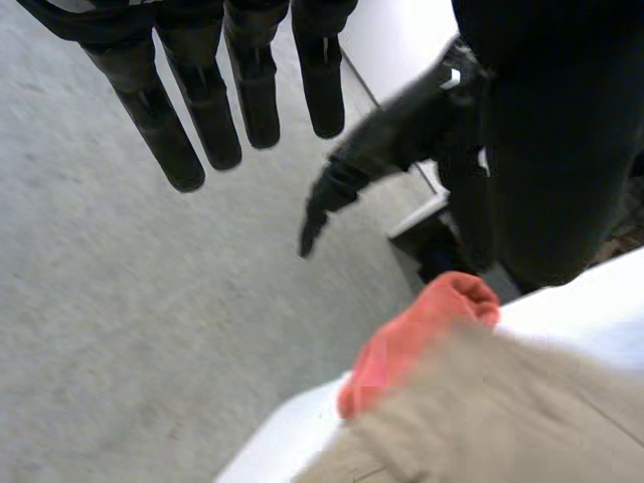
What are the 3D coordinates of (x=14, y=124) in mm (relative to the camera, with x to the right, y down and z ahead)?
(-557, -218, 707)

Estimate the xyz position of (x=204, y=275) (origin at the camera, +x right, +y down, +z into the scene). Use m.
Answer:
(-0.258, 0.066, 0.861)

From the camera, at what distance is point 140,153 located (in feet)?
2.944

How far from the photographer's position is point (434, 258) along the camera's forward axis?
1.848 metres

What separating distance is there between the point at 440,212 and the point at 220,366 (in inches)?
44.14

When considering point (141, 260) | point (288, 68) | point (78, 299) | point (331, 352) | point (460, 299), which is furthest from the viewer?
point (288, 68)

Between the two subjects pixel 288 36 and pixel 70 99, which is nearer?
pixel 70 99

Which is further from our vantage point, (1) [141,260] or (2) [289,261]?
(2) [289,261]

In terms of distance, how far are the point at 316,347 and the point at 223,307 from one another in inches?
11.21

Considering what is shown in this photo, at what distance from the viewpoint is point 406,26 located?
2376 millimetres

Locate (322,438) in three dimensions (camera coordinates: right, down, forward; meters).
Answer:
(-0.001, 0.269, 0.546)

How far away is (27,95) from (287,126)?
35.18 inches

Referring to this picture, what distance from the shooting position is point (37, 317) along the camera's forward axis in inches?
23.03

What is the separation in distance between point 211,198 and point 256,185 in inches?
7.80

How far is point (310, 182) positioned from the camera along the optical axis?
4.692 ft

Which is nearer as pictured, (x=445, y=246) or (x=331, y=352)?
(x=331, y=352)

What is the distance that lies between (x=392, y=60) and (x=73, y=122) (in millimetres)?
2113

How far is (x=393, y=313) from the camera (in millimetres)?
1414

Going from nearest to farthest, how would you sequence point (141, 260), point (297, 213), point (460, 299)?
point (460, 299) < point (141, 260) < point (297, 213)

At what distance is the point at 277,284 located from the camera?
3.358 feet

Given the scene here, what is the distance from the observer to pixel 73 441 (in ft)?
1.785

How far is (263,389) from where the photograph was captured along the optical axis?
825 mm

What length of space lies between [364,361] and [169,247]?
484mm
